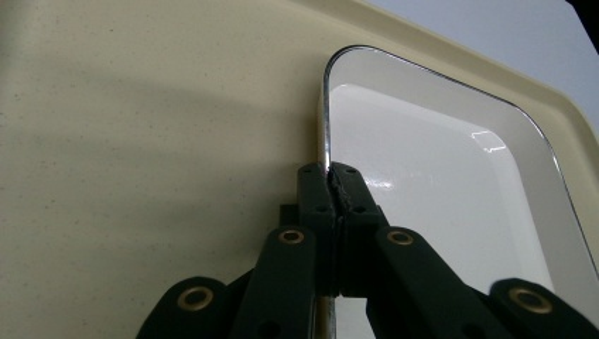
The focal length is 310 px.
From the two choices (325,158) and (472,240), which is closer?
(325,158)

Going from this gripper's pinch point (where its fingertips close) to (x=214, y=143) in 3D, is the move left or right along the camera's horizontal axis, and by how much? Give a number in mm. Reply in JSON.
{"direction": "left", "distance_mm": 41}

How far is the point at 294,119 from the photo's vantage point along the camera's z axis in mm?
135

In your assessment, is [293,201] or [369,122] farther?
[369,122]

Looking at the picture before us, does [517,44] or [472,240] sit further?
[517,44]

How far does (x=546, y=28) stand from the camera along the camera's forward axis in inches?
13.67

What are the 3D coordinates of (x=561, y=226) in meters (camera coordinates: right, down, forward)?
(0.140, 0.030, 0.163)

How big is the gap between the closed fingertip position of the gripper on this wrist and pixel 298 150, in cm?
2.5

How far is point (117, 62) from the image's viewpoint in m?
0.108

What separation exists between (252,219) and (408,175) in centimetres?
8.3

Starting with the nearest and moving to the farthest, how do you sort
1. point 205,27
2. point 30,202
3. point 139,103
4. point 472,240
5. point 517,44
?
point 30,202, point 139,103, point 205,27, point 472,240, point 517,44

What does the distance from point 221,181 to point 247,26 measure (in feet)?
0.252

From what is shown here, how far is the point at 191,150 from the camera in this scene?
0.359 ft

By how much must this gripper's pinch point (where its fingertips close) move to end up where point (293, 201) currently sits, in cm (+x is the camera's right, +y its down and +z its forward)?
(-1.2, 0.5, 0.7)

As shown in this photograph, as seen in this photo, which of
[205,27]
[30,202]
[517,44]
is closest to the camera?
[30,202]

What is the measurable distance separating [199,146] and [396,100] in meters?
0.108

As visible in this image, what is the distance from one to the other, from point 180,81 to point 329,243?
0.278ft

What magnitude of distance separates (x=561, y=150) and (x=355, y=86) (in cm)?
21.2

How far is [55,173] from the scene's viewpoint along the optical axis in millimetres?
88

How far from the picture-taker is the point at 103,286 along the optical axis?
85mm

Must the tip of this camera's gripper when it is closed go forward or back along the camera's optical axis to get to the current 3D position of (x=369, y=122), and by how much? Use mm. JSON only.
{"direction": "forward", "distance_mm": 34}

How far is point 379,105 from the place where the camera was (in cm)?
15.9

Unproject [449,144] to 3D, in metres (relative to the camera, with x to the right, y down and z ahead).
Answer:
(0.086, -0.014, 0.176)

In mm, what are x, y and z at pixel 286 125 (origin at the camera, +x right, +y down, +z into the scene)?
(-6, -19, 132)

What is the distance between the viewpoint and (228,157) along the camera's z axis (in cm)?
11.5

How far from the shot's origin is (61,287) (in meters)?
0.081
